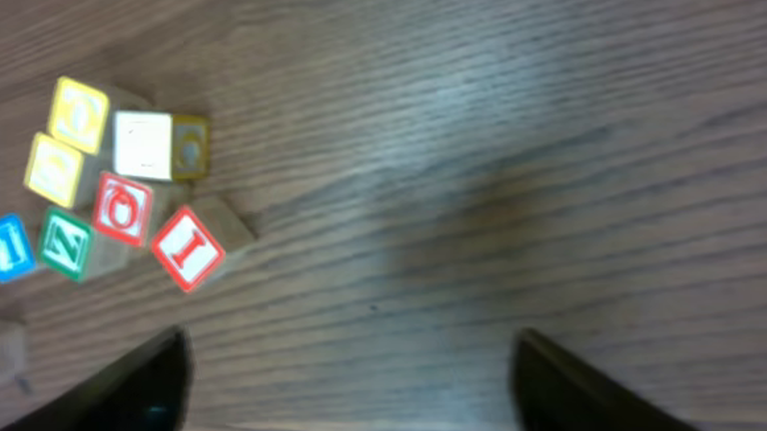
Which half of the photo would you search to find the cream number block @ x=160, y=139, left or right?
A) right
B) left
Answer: B) left
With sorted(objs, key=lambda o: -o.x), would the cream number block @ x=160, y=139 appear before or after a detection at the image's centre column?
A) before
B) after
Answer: B) after
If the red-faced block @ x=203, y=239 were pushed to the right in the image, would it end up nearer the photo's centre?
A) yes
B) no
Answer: A) yes
